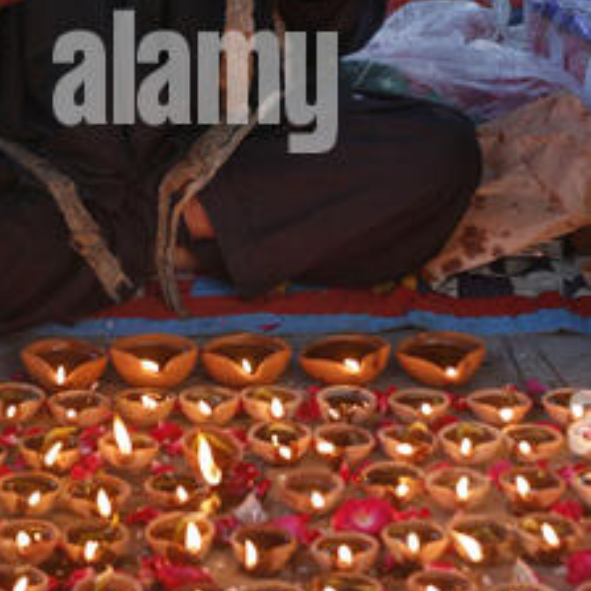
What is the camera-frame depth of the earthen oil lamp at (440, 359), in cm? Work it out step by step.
Edge pixels: (395, 358), (484, 361)
Real span parallel to the image plane ≈ 17.3 cm
Span in the image = √((484 - 395)² + (361 - 358)²) = 89 px
Focal length ≈ 1870 px
Depth = focal length × real span / span in the image = 1870 × 17.3 / 89 = 363.5 cm
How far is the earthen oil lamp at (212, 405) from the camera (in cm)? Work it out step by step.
Edge pixels: (178, 402), (240, 406)
Real span parallel to the image plane ≈ 11.4 cm
Span in the image = √((240 - 178)² + (406 - 402)²) = 62 px
Depth = focal length × real span / span in the image = 1870 × 11.4 / 62 = 343.8 cm
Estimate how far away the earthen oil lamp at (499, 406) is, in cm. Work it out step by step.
Edge pixels: (468, 408), (532, 401)
Real span parallel to the image plane ≈ 12.1 cm
Span in the image = √((532 - 468)² + (408 - 401)²) = 64 px
Depth = focal length × real span / span in the image = 1870 × 12.1 / 64 = 353.5 cm
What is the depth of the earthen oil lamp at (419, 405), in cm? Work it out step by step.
Edge pixels: (387, 401), (451, 409)
Real span parallel to the image plane ≈ 12.0 cm
Span in the image = √((451 - 387)² + (409 - 401)²) = 64 px
Depth = focal length × real span / span in the image = 1870 × 12.0 / 64 = 350.6 cm
